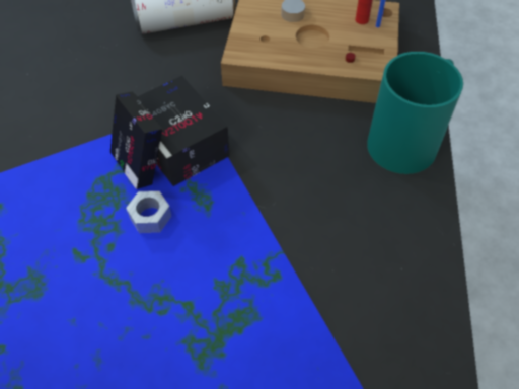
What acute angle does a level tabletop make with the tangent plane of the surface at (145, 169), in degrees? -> 89 deg
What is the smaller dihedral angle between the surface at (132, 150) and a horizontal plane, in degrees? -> 72 deg
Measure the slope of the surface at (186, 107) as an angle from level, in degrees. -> 0 deg
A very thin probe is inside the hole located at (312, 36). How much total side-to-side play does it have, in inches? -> 1.7 inches
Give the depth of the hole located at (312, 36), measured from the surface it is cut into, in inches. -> 0.3 inches
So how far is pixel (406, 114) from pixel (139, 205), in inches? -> 11.4 inches
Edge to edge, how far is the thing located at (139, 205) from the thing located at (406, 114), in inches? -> 9.3 inches
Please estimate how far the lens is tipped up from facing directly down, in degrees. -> 35 deg
